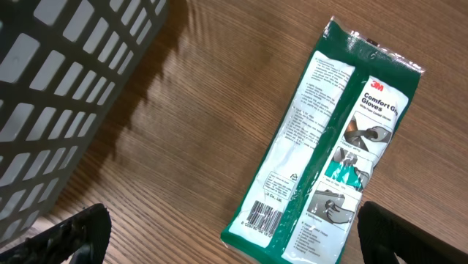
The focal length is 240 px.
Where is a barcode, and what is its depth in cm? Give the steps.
Position in the image: (264, 217)
Endpoints: (250, 212), (277, 225)
Span in pixels = sqrt((277 - 250)**2 + (225 - 212)**2) = 30 px
Physical span ~ 3.5 cm
Depth = focal length * physical span / span in pixels = 240 * 3.5 / 30 = 28.0 cm
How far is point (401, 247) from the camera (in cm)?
7.0
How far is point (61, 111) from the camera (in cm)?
17.7
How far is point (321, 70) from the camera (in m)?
0.284
